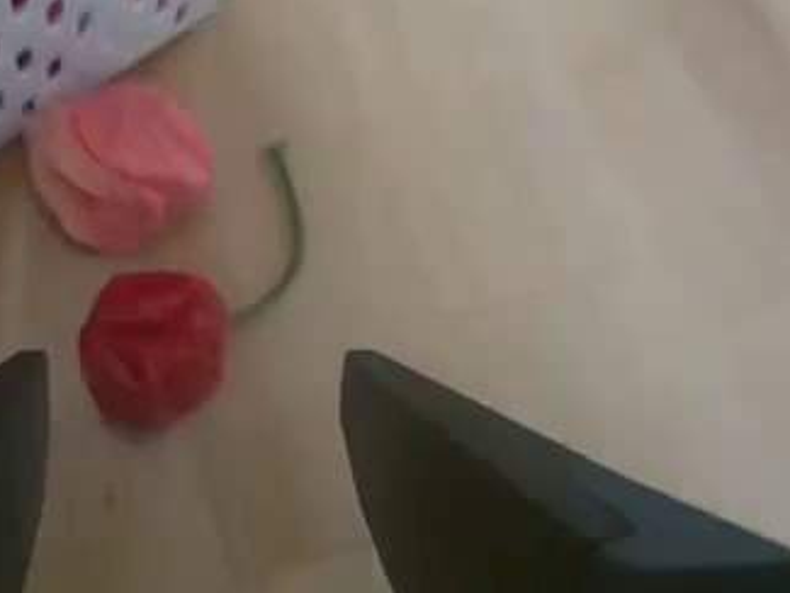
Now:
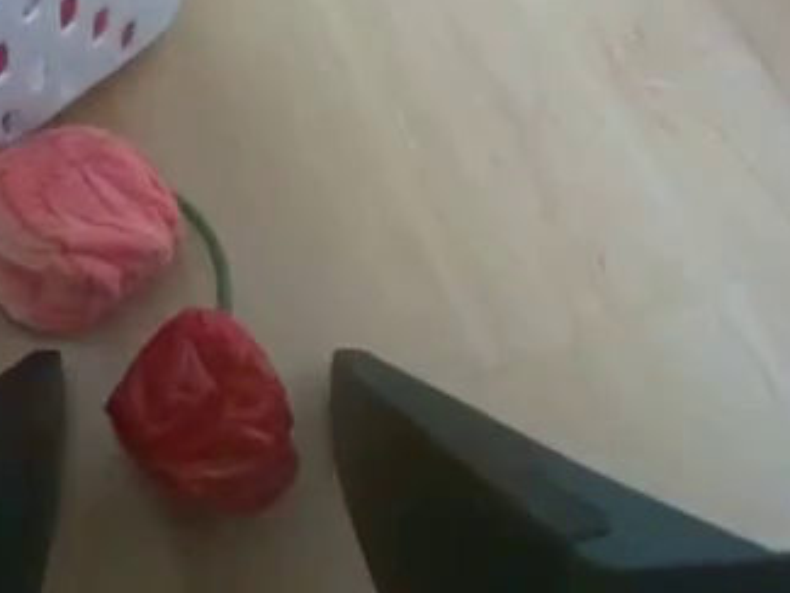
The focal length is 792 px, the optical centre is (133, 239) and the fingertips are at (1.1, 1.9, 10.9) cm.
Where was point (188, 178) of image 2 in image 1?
[222, 131]
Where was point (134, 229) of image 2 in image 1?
[179, 168]
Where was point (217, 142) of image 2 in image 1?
[247, 107]
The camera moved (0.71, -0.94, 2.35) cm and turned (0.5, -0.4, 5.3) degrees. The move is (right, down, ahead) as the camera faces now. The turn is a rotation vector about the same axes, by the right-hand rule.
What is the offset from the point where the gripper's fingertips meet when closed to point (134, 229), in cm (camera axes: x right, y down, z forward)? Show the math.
Same point in image 1: (179, 168)
Lens distortion: small
With the camera's turn undone = (179, 168) rotated by (-0.5, 0.4, -5.3) degrees = (178, 171)
Shift in y = 171 - 229 = -58 px
Pixels from centre = 171 - 239 = -68 px
Depth = (focal length * move down - pixels from centre * move ahead) / shift = (792 * (-0.94) - (-68) * 2.35) / (-58) = (-744.48 - (-159.8)) / (-58) = -584.68 / (-58) = 10.1 cm
Right of the camera = (x - centre x) * depth / focal length = (134 - 133) * 10.1 / 792 = 0.0 cm
Down from the camera = (y - centre y) * depth / focal length = (229 - 239) * 10.1 / 792 = -0.1 cm
Offset = (right, down, depth) - fingertips = (0.0, -0.1, 10.1) - (1.1, 1.9, 10.9) = (-1.1, -2.0, -0.8) cm
Would the fingertips close on that exact spot? no
